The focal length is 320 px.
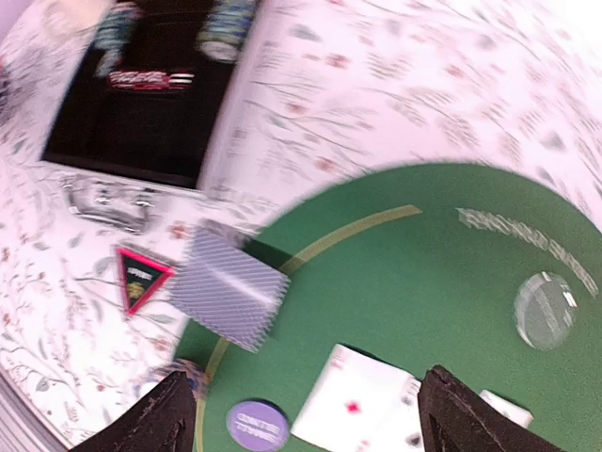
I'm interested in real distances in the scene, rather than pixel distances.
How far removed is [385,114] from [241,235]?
15.1 centimetres

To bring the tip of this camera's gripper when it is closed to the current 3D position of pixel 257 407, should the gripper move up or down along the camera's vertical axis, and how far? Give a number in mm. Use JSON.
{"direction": "down", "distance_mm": 87}

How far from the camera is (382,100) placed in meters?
0.249

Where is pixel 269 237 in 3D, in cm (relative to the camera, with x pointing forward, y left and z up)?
(23.9, 2.5, -1.0)

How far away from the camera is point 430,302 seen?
0.221 m

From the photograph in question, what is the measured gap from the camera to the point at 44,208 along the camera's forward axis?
0.267 m

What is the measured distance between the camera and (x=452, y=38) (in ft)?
0.831

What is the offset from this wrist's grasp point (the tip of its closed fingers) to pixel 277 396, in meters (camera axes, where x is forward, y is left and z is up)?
(0.127, 0.021, -0.079)

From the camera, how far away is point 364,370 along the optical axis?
8.53 inches

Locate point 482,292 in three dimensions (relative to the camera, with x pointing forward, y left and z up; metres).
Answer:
(0.217, -0.138, -0.052)

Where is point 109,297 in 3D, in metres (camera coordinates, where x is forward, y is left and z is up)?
(0.246, 0.172, -0.065)

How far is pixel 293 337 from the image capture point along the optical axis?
22.6 cm

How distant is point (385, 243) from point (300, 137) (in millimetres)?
106

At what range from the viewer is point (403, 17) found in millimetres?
261

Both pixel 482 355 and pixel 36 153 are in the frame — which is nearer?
pixel 482 355

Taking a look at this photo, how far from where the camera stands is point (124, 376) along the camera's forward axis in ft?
0.769

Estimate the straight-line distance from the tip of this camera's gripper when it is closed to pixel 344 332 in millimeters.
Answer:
136

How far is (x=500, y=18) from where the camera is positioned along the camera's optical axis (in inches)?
9.96

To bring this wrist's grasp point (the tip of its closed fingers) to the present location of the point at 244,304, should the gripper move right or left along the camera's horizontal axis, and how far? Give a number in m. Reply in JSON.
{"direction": "left", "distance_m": 0.043}

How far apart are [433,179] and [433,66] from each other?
11.0 centimetres

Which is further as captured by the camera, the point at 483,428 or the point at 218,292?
the point at 218,292

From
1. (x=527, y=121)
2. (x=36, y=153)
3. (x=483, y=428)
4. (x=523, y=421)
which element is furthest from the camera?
(x=36, y=153)

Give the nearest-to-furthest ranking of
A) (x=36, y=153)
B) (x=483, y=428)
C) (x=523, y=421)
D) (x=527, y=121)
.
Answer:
(x=483, y=428) → (x=523, y=421) → (x=527, y=121) → (x=36, y=153)

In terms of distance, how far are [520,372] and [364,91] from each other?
27.1 cm

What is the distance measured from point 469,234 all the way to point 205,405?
9.79 inches

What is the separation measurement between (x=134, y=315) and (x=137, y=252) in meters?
0.054
